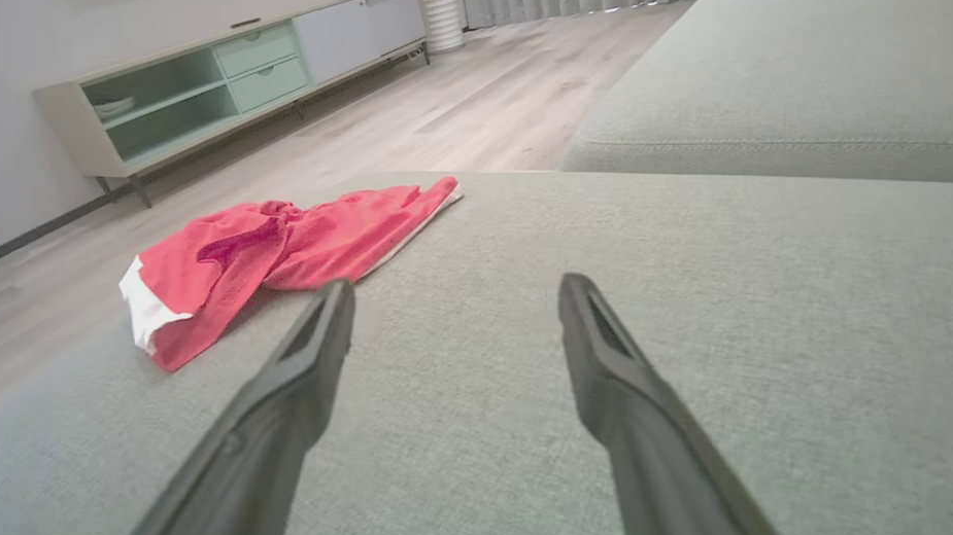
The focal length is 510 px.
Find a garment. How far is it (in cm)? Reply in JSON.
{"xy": [263, 245], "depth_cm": 37.8}
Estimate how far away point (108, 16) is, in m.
2.05
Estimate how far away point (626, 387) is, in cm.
7.7
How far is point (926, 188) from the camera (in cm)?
30.8
